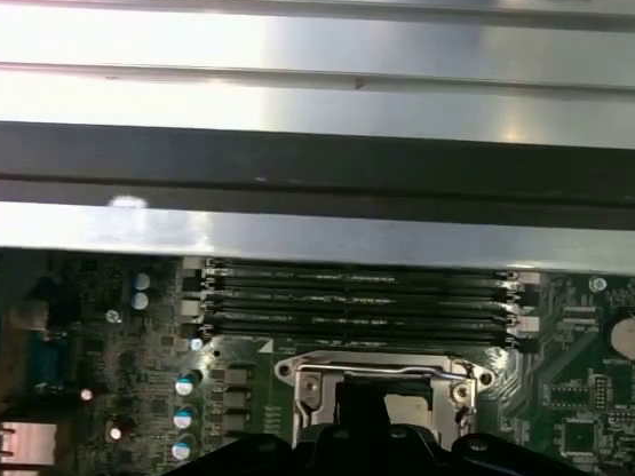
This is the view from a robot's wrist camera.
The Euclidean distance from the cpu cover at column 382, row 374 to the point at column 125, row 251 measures 162 mm.
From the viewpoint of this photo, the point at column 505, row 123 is 239 mm away.
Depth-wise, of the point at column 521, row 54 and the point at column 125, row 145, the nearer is the point at column 125, row 145.
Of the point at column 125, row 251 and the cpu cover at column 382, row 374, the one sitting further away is the cpu cover at column 382, row 374.
